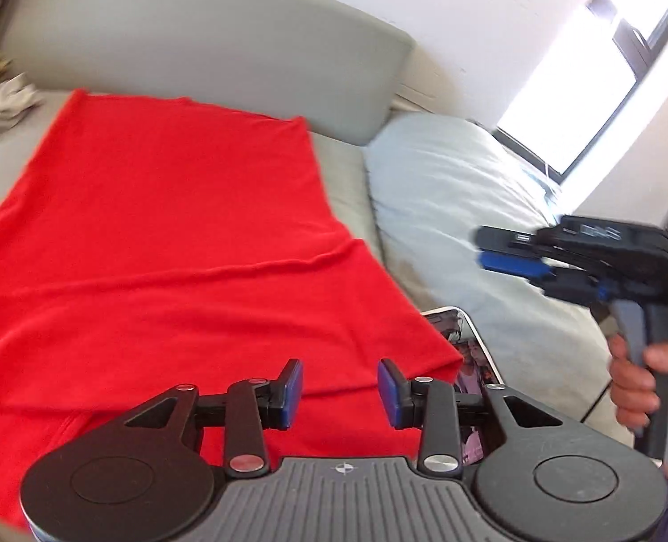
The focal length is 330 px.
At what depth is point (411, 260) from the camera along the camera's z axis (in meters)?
0.347

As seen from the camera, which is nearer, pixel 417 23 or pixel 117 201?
pixel 117 201

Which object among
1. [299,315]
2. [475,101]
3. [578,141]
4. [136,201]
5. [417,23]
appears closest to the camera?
[299,315]

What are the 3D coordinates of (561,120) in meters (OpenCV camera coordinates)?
(0.724, -0.502, 0.799)

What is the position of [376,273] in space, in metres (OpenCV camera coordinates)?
(0.035, 0.002, 0.271)

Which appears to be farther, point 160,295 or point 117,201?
point 117,201

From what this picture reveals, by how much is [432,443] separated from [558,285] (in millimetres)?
187

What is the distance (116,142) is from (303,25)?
13.75 inches

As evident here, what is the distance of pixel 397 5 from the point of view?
498 millimetres

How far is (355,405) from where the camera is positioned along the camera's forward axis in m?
0.192

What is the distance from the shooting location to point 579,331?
0.914ft

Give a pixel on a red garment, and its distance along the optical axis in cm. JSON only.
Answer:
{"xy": [177, 224], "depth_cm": 25.4}

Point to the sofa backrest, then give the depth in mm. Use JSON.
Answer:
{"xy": [199, 50], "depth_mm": 411}

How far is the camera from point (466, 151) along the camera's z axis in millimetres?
487

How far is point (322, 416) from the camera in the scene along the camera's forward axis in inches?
7.00

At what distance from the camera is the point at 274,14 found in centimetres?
41.1

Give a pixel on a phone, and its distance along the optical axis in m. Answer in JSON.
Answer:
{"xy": [469, 357], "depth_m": 0.262}

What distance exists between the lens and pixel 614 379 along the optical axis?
0.154 meters

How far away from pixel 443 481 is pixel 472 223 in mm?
363

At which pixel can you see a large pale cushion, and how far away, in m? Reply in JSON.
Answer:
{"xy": [454, 206], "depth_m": 0.387}

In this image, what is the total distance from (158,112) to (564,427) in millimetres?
486
